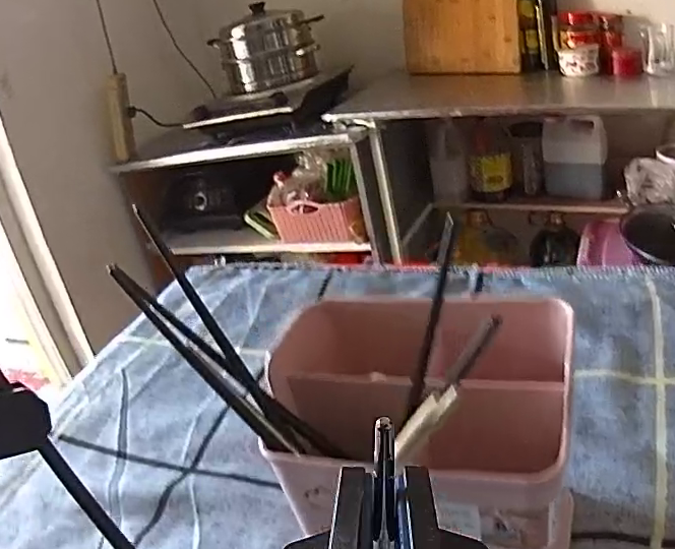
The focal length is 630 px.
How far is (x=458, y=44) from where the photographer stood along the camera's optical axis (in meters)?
1.53

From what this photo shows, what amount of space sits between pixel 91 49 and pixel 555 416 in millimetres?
1606

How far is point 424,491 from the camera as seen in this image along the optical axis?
10.8 cm

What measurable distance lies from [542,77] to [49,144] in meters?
1.22

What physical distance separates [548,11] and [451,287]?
1133 millimetres

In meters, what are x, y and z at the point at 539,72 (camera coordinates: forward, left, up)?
(1.464, -0.498, 0.516)

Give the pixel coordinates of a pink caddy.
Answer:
[482, 462]

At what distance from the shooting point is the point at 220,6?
5.941 feet

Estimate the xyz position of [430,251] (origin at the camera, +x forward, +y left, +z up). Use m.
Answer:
(1.645, -0.245, 0.062)

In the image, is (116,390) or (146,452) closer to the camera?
(146,452)

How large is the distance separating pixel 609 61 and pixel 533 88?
0.25m

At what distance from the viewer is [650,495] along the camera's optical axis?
33.4 cm

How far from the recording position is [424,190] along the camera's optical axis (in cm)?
164.0

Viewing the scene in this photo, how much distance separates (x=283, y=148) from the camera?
4.561 ft

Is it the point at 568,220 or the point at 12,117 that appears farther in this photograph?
the point at 568,220

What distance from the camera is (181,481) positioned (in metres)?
0.44

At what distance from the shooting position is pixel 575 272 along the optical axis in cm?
58.4

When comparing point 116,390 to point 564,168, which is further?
point 564,168
